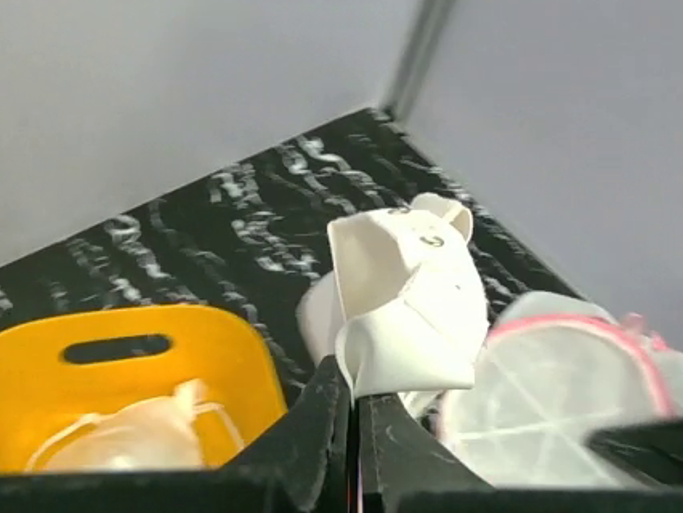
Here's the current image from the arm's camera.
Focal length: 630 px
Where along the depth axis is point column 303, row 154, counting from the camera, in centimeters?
Looks like 77.3 cm.
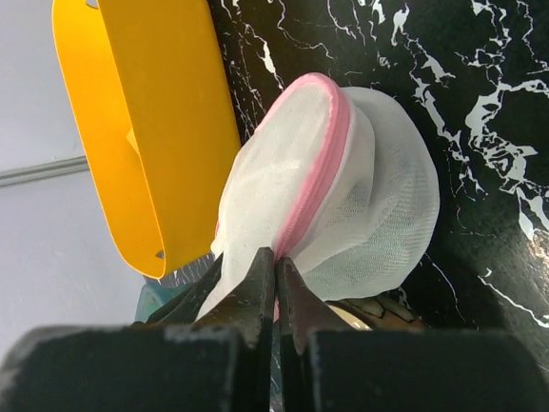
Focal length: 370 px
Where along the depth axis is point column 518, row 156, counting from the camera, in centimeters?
Looks like 20.0 cm.
